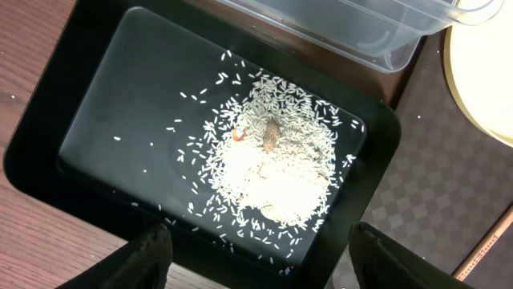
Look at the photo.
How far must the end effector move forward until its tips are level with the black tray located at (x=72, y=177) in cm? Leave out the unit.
12.8

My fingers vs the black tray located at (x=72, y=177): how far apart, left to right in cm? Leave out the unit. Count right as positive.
-17.0

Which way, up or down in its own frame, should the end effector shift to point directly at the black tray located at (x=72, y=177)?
down

